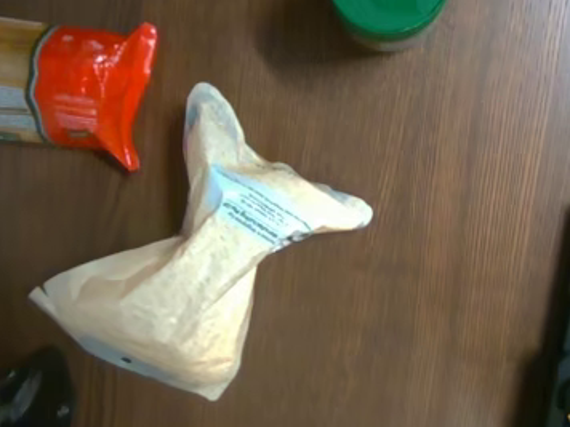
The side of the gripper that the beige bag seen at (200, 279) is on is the left.
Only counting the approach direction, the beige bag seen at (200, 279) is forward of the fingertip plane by 18 cm.
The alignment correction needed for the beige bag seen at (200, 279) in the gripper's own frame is 9 cm left and 11 cm down.
